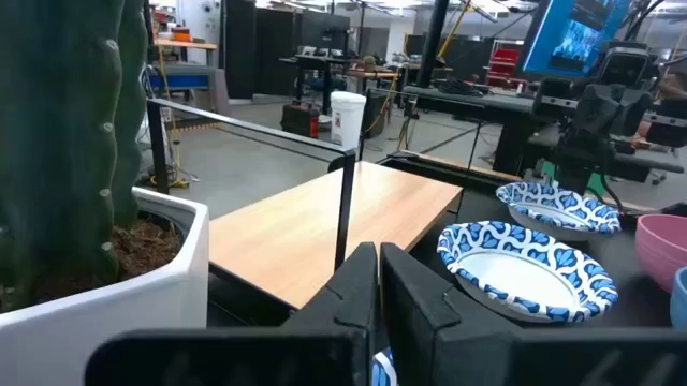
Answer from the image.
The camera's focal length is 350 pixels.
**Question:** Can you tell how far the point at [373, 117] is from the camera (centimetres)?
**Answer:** 425.1

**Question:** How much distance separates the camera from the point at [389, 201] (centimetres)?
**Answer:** 49.6

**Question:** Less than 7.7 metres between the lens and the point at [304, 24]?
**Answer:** yep

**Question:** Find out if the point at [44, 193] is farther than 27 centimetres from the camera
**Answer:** nope

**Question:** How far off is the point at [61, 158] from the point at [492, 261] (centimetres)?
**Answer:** 43.9

